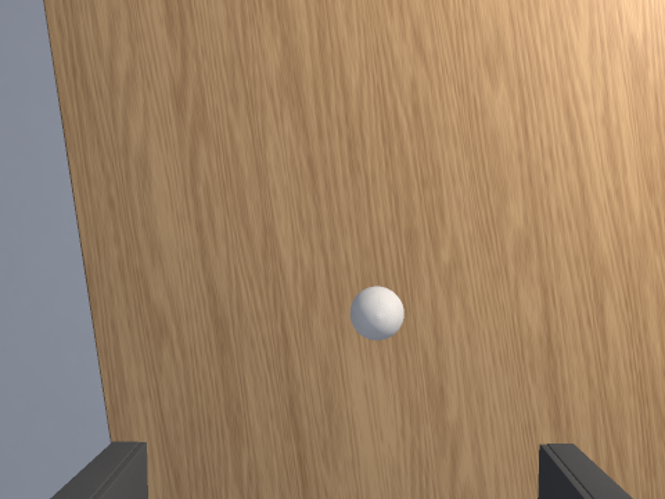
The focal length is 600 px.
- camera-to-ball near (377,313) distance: 42.7 cm
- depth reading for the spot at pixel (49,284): 140.1 cm
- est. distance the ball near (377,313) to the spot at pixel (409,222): 8.1 cm
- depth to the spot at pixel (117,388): 47.4 cm
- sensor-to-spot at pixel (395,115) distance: 46.2 cm
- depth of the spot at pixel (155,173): 46.8 cm
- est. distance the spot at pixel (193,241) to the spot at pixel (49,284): 108.3 cm
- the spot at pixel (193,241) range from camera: 46.9 cm
